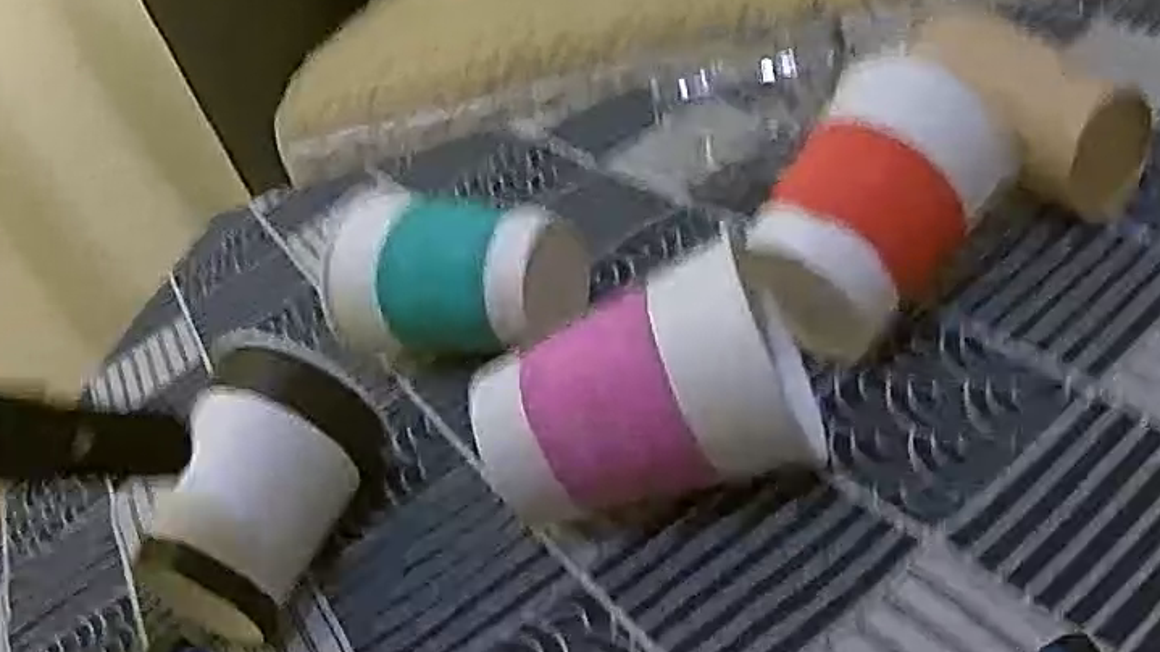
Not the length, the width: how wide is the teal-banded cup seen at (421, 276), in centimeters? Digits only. 6
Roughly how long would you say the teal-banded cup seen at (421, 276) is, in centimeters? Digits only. 11
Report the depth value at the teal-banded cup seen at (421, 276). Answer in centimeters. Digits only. 38
